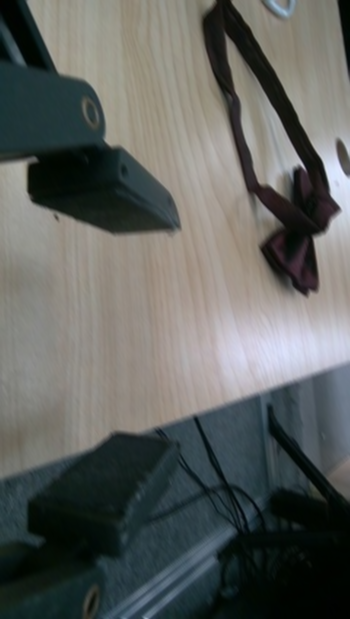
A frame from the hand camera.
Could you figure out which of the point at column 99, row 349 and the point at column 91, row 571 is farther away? the point at column 99, row 349
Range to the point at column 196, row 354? Approximately 17.3 cm.
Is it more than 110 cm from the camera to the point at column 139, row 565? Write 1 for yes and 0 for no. 0
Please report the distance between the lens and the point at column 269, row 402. Around 134.4 cm.
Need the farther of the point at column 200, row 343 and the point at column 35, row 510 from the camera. It's the point at column 200, row 343.
